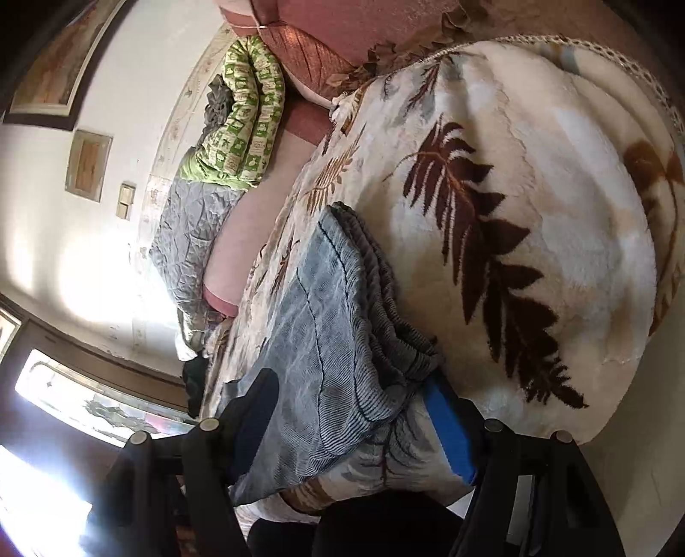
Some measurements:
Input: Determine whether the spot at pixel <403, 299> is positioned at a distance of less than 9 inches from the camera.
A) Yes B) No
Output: A) Yes
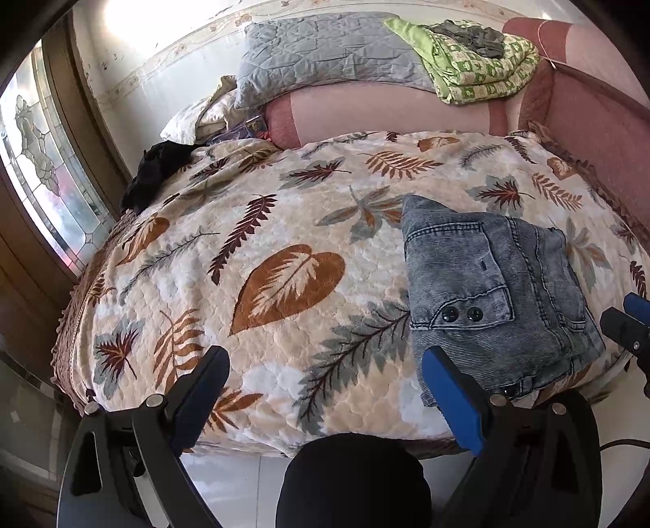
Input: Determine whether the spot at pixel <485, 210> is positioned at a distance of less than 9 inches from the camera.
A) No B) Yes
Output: A) No
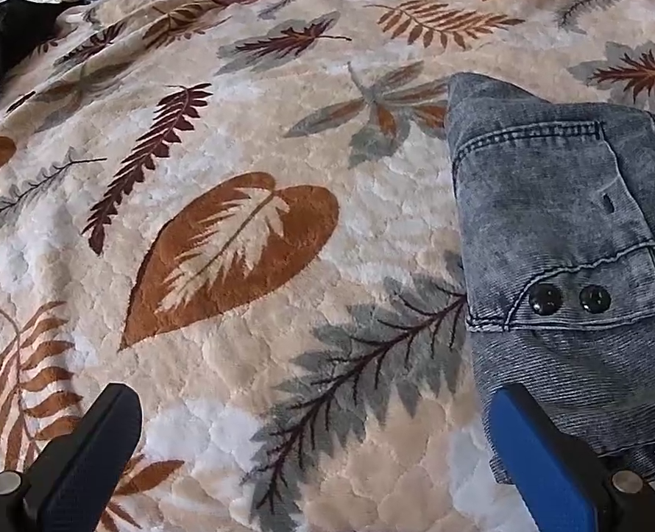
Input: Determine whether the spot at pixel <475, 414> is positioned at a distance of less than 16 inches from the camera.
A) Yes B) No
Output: A) Yes
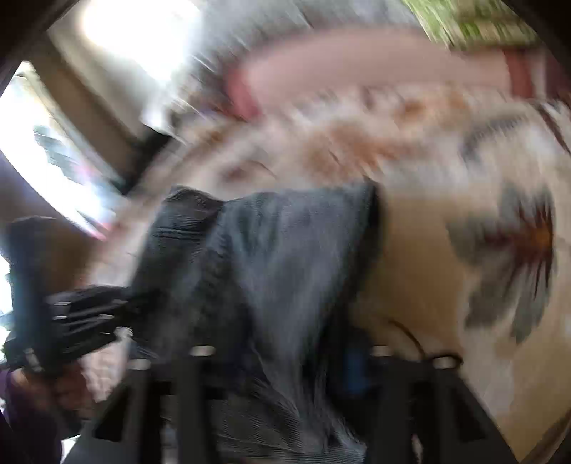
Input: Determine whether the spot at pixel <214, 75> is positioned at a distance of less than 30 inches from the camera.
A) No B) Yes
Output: B) Yes
